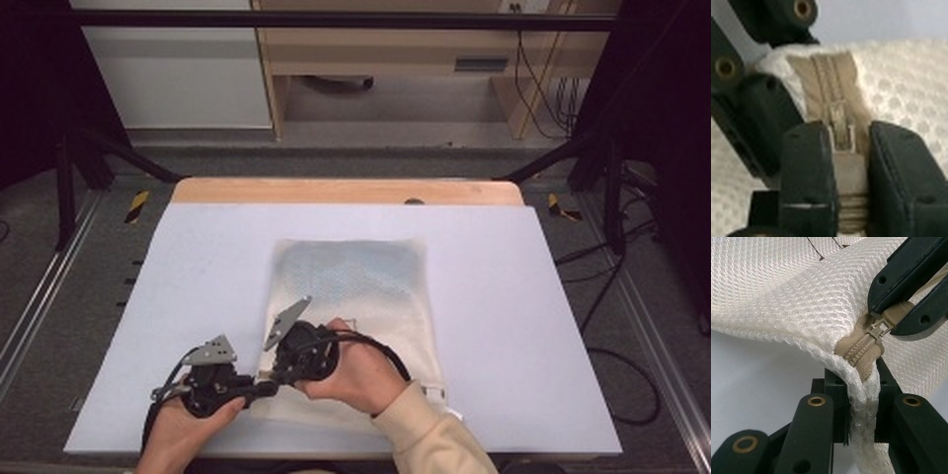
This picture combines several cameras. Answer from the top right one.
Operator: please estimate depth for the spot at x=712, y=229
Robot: 167 millimetres
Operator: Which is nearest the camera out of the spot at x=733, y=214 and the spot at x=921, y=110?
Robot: the spot at x=921, y=110
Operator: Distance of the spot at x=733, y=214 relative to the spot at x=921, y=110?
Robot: 79 millimetres
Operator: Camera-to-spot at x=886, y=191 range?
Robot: 82 millimetres
